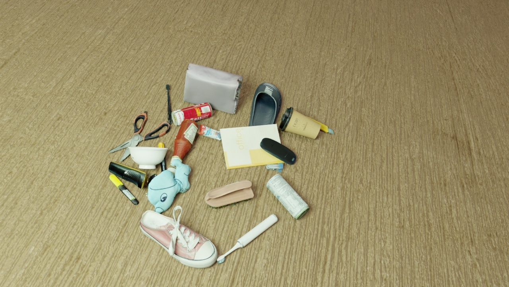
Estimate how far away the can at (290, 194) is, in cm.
113.5
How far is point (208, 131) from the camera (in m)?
1.228
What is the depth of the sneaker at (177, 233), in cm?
98.0
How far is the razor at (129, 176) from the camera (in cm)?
109.1
